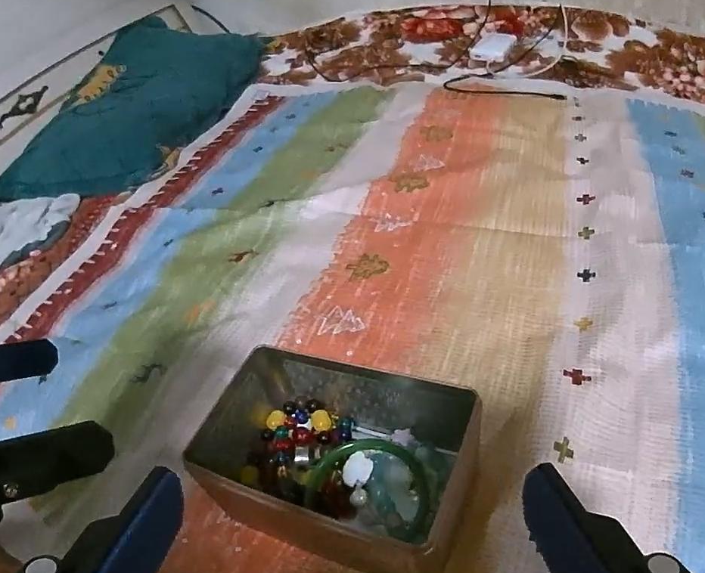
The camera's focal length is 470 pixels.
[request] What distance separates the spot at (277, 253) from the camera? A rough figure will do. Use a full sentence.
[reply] Measured from the camera, the spot at (277, 253) is 47 cm away.
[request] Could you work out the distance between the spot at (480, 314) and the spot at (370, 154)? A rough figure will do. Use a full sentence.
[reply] In the real scene, the spot at (480, 314) and the spot at (370, 154) are separated by 32 cm, point to point.
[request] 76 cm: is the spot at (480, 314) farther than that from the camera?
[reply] no
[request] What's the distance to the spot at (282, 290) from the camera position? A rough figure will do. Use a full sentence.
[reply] Looking through the camera, the spot at (282, 290) is about 42 cm away.
